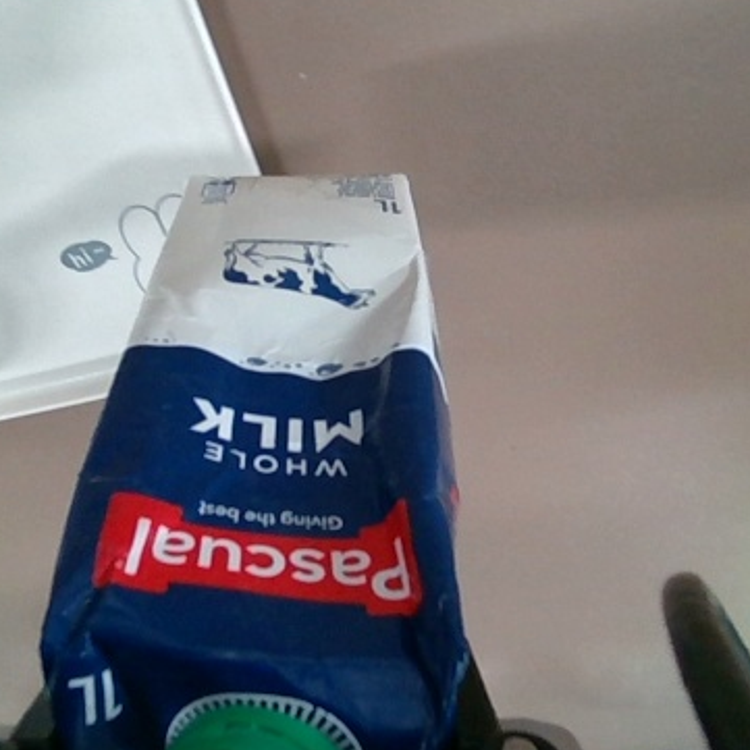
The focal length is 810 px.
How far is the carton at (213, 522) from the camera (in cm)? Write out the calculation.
True size ≈ 6.8 cm
Edges: (67, 522), (453, 522)
Apparent size = 453 - 67 = 386 px
Distance = focal length * true size / apparent size = 810 * 6.8 / 386 = 14.3 cm
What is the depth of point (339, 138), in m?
0.364
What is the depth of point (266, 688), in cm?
11.8
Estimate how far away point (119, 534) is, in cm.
13.5
